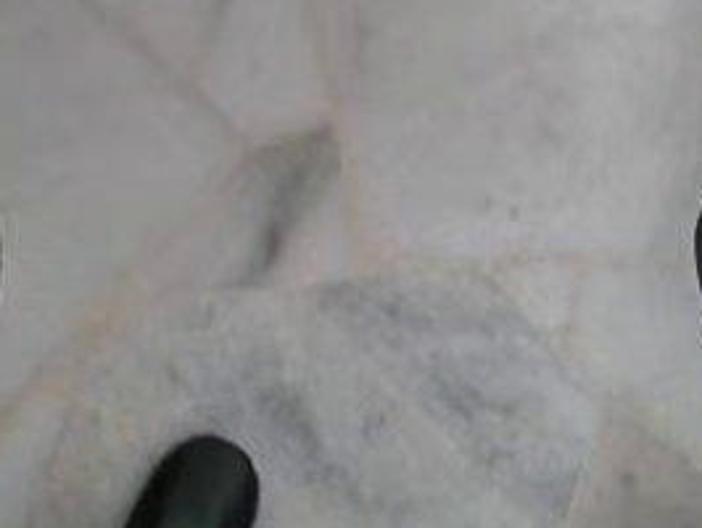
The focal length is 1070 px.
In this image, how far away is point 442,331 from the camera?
2.294 ft

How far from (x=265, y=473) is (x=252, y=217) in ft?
0.527

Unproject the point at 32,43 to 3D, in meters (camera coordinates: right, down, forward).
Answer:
(-0.210, -0.145, 0.678)

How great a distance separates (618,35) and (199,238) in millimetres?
312

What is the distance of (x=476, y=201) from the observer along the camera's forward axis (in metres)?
0.709

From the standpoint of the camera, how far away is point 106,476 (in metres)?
0.663

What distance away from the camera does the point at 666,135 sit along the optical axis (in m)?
0.732

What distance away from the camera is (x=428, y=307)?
69.9 cm

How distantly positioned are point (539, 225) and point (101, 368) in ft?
0.970

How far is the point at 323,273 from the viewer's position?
692 millimetres

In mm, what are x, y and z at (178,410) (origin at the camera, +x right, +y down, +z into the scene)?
(-110, 92, 672)

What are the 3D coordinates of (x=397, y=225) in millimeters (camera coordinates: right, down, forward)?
(28, -25, 701)

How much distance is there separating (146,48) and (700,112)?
1.208 ft

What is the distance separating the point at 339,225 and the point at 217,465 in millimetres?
169

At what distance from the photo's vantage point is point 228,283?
26.88 inches

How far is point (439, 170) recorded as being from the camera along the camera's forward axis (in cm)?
70.8

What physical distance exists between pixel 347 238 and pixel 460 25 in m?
0.164

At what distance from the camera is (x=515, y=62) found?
0.722 meters
